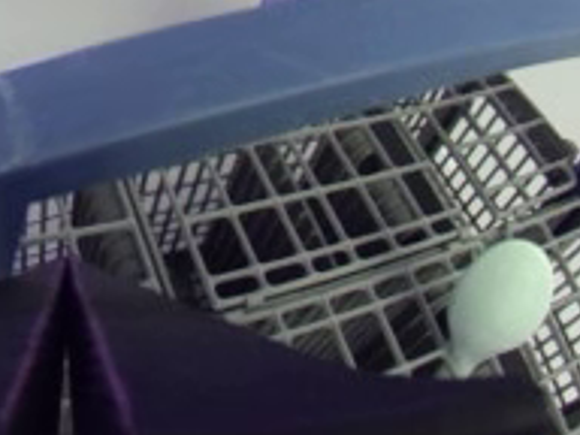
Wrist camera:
**Question:** So how far away from us is point x=19, y=55 in this picture?
(a) 35.1 centimeters
(b) 69.8 centimeters
(c) 17.6 centimeters
**Answer:** a

**Question:** What distance is point x=330, y=430 from the camera at?
(a) 4.4 centimeters
(b) 9.2 centimeters
(c) 6.4 centimeters
(d) 13.3 centimeters
**Answer:** a

**Question:** Estimate the distance from the camera to point x=43, y=49.
(a) 58.9 centimeters
(b) 21.9 centimeters
(c) 35.9 centimeters
**Answer:** c

**Question:** Give the depth of point x=306, y=379 relative to the camera.
(a) 9.9 centimeters
(b) 16.7 centimeters
(c) 5.8 centimeters
(d) 28.3 centimeters
**Answer:** c

**Question:** Distance, point x=43, y=49 to point x=19, y=55?
(a) 6.1 centimeters
(b) 1.5 centimeters
(c) 3.0 centimeters
(d) 12.3 centimeters
**Answer:** b

